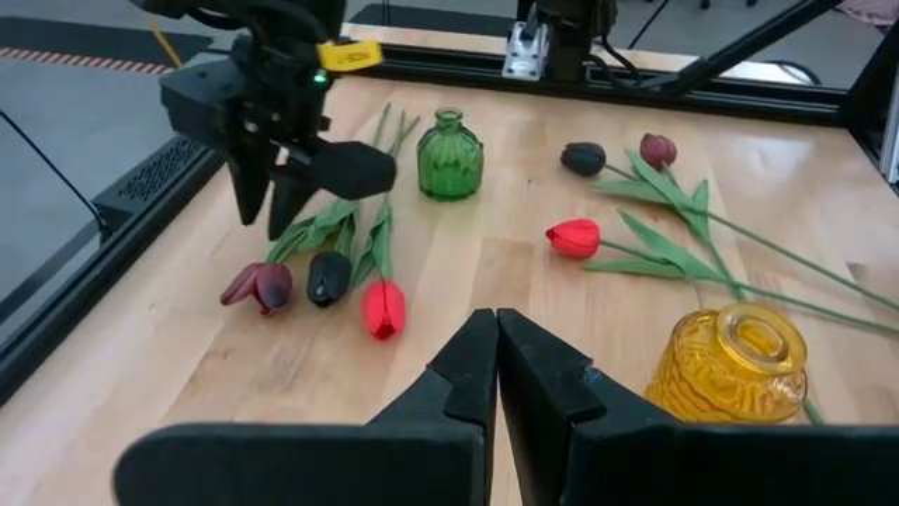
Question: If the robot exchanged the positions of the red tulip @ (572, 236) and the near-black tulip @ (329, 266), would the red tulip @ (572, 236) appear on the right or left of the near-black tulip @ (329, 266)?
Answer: left

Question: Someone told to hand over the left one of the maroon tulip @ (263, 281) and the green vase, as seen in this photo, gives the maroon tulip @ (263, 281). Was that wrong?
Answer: no

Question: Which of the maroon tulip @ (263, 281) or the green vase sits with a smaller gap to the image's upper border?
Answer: the green vase

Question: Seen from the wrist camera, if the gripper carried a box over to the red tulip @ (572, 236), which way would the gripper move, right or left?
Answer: right

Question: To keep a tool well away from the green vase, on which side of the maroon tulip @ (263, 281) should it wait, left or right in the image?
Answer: left

